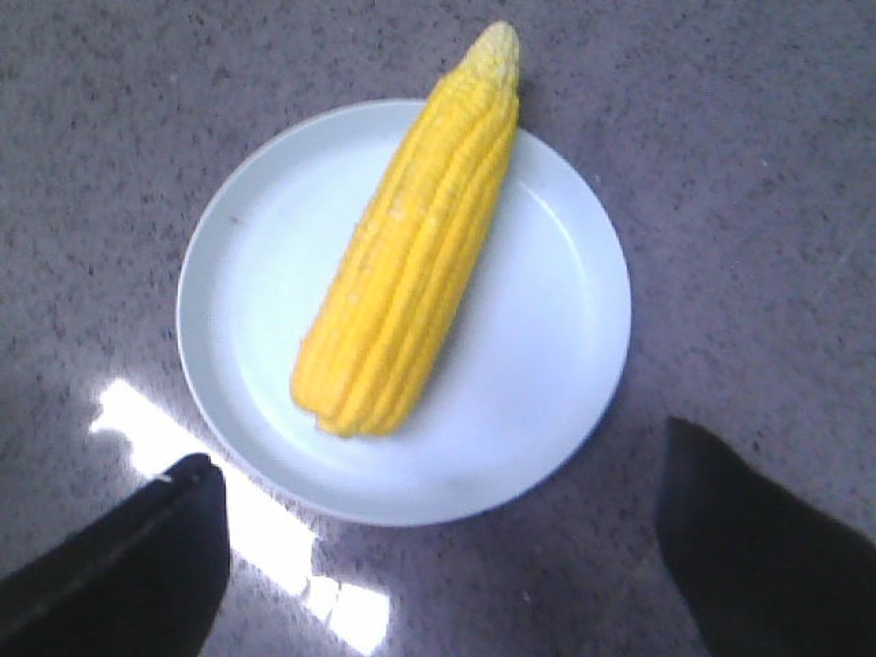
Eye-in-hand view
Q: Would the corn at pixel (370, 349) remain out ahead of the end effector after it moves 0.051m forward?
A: yes
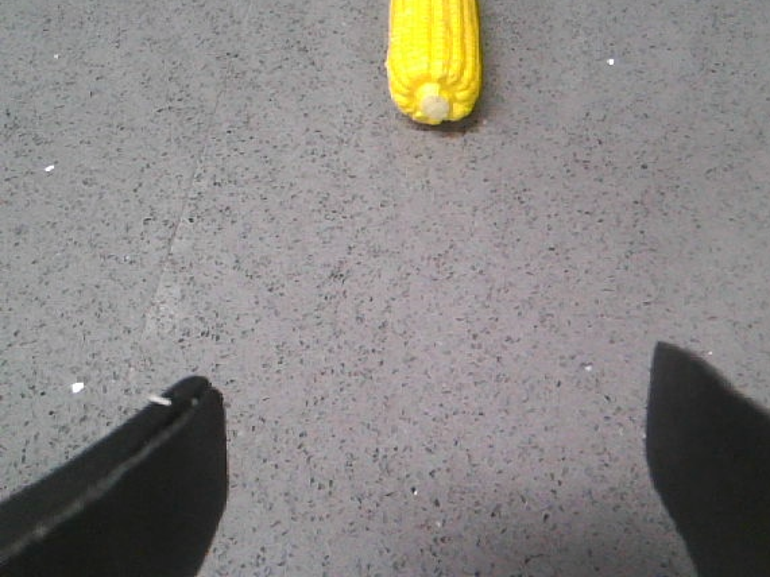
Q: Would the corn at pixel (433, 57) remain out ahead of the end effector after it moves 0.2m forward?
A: yes
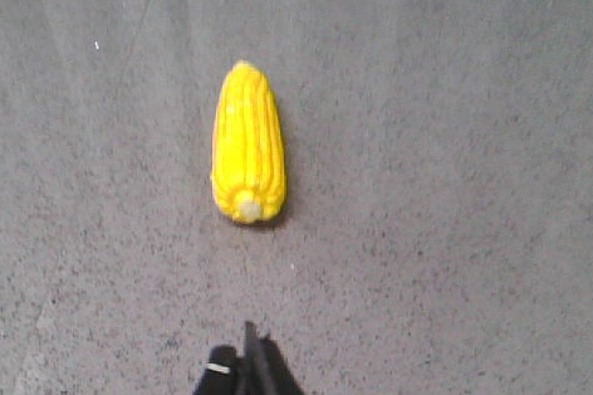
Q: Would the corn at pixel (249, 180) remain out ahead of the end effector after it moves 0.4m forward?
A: no
